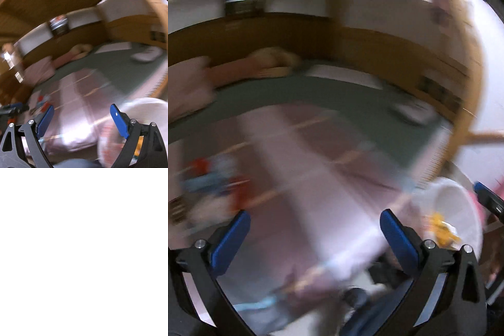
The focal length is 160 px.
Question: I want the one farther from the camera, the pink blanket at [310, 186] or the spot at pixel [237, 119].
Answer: the spot at pixel [237, 119]

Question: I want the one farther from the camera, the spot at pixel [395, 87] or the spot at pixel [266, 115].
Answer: the spot at pixel [395, 87]

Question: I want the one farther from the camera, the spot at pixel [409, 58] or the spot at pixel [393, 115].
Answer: the spot at pixel [409, 58]

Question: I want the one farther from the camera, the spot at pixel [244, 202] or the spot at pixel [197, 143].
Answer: the spot at pixel [197, 143]

